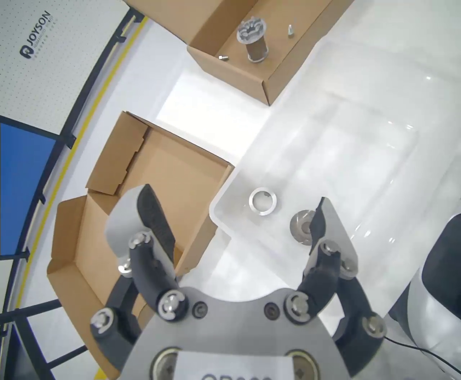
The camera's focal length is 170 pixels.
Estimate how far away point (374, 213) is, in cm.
24.8
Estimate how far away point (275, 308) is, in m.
0.062
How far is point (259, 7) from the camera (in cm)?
35.7
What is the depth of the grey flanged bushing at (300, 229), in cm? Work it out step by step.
True size ≈ 5.1 cm
Edges: (299, 242), (303, 210)
Size in pixels = √((303 - 299)² + (242 - 210)²) = 32 px
Distance from the camera = focal length · true size / size in pixels = 170 · 5.1 / 32 = 27.1 cm
